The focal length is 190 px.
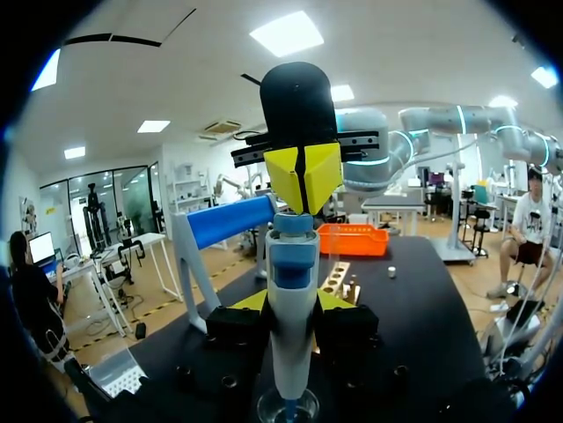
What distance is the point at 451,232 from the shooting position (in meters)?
1.839

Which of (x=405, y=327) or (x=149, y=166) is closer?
(x=405, y=327)

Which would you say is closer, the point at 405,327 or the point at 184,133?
the point at 405,327

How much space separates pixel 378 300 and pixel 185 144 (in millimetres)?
5541

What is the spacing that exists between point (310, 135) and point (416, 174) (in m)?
5.637

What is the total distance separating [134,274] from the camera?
2.213m

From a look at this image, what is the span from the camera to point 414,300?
1.181 feet

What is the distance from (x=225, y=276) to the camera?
7.282 ft

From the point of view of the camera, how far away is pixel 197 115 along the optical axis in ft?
9.425

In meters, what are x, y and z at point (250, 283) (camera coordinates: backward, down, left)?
(-0.565, 0.200, 0.129)

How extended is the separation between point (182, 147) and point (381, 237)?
5.309 metres

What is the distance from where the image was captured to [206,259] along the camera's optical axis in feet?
9.300

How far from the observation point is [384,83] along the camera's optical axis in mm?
2153

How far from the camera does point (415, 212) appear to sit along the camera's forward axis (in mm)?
1688

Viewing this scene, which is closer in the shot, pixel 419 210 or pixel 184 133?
pixel 419 210

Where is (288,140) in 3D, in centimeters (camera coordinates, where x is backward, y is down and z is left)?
(-15.6, -7.1, 0.2)

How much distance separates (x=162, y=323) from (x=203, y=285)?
5.386 ft

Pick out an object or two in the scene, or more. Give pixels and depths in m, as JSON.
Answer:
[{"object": "pipette", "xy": [292, 256], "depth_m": 0.078}]
